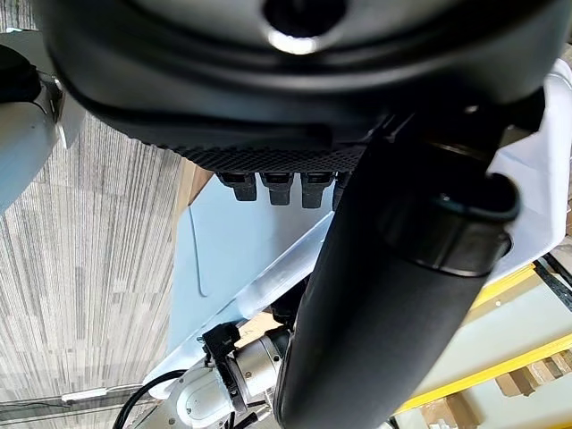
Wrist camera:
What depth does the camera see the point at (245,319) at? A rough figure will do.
26 centimetres, roughly.
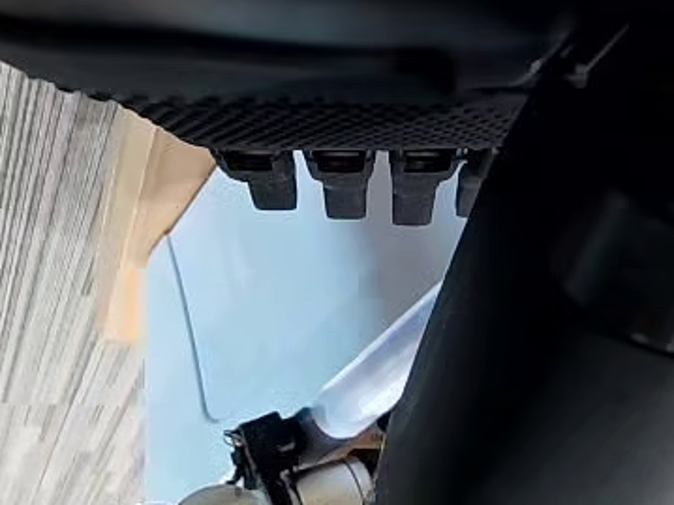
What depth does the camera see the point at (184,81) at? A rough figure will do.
6 centimetres, roughly.
